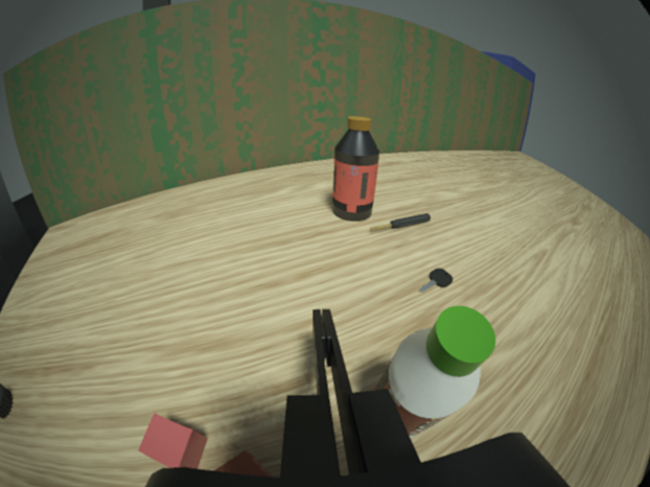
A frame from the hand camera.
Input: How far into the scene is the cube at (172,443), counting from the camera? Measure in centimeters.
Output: That's 10 cm.
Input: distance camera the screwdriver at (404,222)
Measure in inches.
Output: Somewhere near 13 in.
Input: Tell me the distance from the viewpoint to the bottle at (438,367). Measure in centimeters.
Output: The depth is 9 cm.
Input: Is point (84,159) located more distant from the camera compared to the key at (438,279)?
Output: yes
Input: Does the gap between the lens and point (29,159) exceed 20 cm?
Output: yes
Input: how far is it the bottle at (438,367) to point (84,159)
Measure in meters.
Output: ~0.60 m
